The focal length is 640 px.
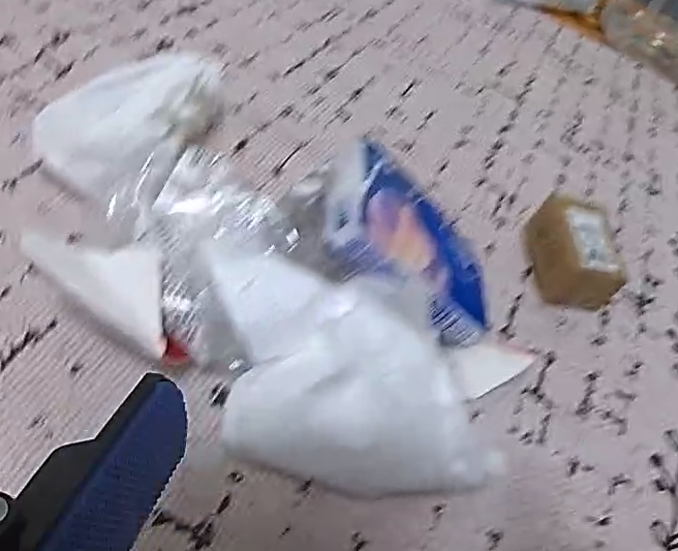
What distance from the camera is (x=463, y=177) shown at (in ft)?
1.039

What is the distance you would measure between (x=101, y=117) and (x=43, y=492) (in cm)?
17.4

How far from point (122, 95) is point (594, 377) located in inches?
8.68

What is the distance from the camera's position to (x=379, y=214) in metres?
0.206

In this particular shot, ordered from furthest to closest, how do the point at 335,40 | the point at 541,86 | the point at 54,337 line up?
the point at 541,86 → the point at 335,40 → the point at 54,337

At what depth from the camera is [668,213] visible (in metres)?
0.355

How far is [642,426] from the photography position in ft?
0.779

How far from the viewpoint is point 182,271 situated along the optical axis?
0.614 ft

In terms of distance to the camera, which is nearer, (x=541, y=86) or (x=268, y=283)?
(x=268, y=283)

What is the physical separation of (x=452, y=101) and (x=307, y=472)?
0.850 feet

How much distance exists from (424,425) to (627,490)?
0.351 ft

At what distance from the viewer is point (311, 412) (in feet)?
0.537

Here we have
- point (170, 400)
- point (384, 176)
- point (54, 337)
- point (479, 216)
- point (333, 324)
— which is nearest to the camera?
point (170, 400)

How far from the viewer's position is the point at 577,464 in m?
0.218

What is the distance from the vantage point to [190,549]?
0.550 feet

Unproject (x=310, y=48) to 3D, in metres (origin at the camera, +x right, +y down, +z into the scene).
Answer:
(-0.019, -0.134, 0.363)

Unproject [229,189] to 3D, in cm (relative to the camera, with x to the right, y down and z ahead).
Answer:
(-3.9, -2.9, 22.1)

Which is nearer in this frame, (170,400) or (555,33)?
(170,400)

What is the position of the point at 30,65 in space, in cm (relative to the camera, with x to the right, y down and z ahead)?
(-16.0, -10.0, 28.3)

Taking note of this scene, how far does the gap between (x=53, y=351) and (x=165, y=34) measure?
8.29 inches

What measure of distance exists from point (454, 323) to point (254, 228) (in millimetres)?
77

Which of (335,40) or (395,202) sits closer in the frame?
(395,202)

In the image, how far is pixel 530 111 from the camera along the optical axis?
1.264ft
